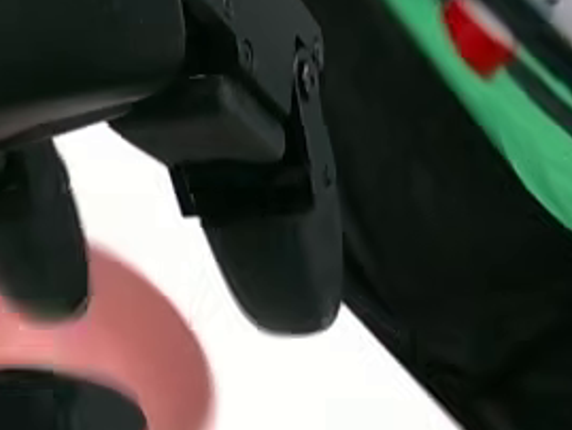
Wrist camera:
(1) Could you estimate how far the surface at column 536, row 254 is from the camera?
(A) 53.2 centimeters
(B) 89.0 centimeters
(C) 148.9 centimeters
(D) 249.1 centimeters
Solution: B
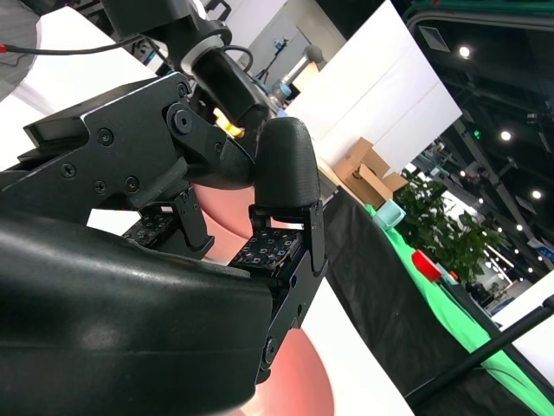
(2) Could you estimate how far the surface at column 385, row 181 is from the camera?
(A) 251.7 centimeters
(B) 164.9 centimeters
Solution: A
